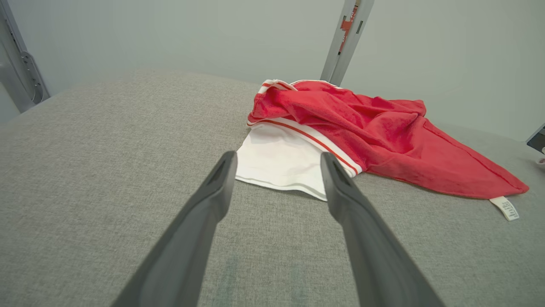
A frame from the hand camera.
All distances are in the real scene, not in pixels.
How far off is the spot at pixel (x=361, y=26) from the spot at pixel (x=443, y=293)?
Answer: 0.668m
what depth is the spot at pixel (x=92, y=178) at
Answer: 0.186m
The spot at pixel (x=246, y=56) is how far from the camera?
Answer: 0.666m
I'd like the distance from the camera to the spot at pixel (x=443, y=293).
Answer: 0.164m
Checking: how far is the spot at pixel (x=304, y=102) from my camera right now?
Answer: 0.237m
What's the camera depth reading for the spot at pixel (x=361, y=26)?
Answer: 0.610m
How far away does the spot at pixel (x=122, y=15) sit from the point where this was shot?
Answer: 0.592m
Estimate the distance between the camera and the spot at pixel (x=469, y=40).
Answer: 0.622m
